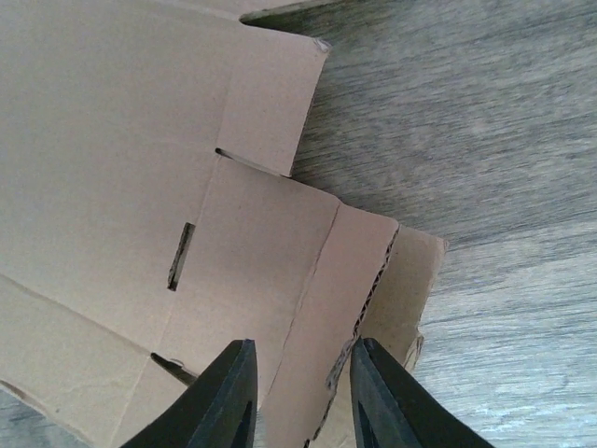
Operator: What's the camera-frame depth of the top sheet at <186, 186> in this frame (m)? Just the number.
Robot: 0.16
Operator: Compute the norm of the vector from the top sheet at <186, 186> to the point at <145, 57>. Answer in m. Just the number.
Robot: 0.06
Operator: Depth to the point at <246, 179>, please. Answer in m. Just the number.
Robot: 0.15
